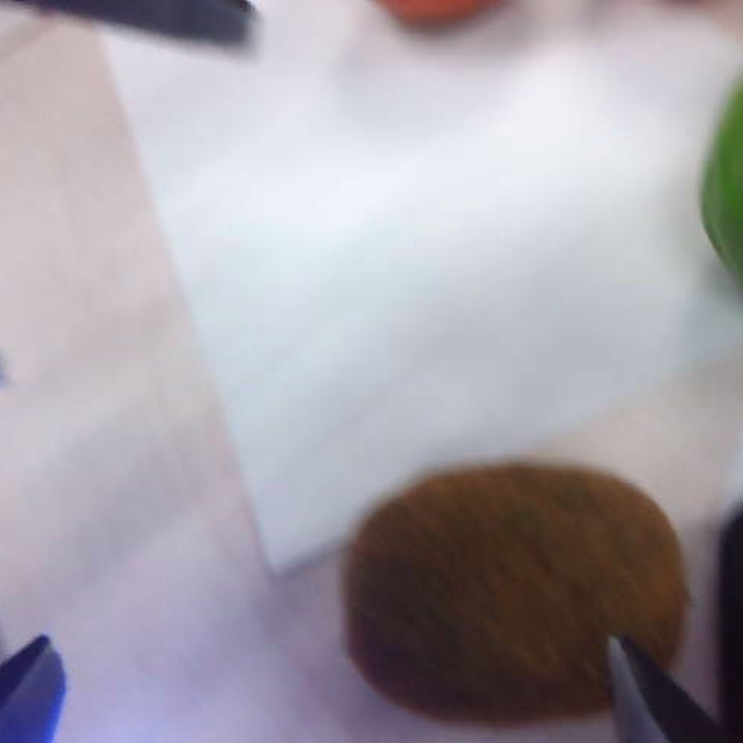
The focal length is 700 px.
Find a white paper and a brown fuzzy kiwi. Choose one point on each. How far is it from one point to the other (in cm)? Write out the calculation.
White paper: at (441, 251), depth ≈ 23.2 cm
Brown fuzzy kiwi: at (493, 579), depth ≈ 12.6 cm
Difference in the image plane ≈ 7.6 cm
Depth difference = 23.2 - 12.6 = 10.6 cm
Straight-line distance = √(difference in the image plane² + depth difference²) = √(7.6² + 10.6²) = 13.0 cm
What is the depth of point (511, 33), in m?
0.274
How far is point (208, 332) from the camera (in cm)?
24.0
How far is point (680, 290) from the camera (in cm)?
20.4
